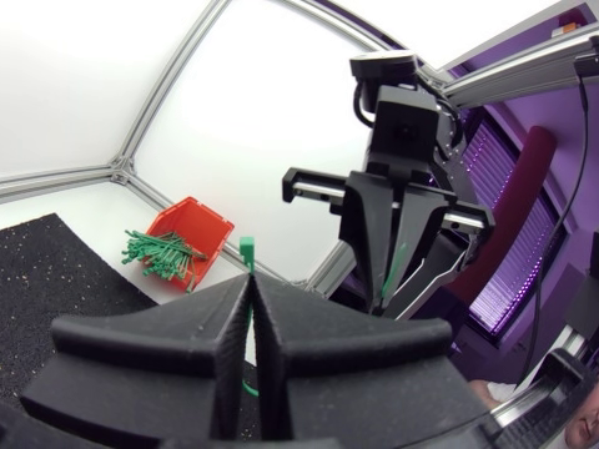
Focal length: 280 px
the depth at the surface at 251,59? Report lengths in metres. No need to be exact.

0.70 metres

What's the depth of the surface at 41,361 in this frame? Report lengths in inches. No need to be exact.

8 inches

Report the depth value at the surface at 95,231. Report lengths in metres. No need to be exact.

0.49 metres

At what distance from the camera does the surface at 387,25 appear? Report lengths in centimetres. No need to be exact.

58 centimetres

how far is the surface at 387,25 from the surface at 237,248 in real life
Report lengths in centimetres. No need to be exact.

76 centimetres

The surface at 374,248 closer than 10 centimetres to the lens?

no

